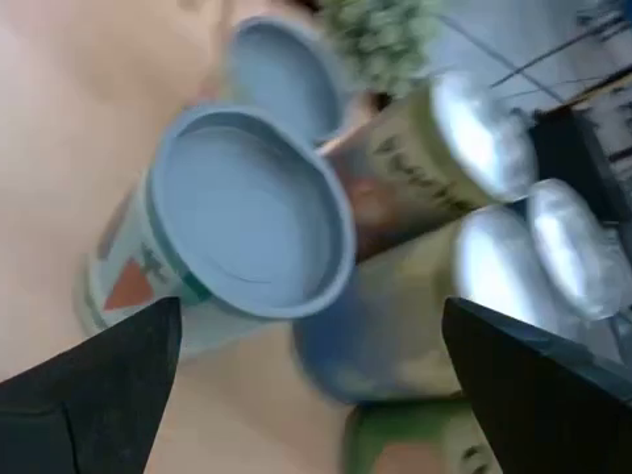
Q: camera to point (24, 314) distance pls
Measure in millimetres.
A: 141
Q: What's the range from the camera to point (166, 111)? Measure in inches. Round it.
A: 8
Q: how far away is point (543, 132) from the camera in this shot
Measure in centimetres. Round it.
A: 223
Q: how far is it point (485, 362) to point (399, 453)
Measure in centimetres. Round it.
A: 11
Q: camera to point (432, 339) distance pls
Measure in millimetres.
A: 158
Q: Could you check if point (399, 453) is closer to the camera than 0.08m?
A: No.
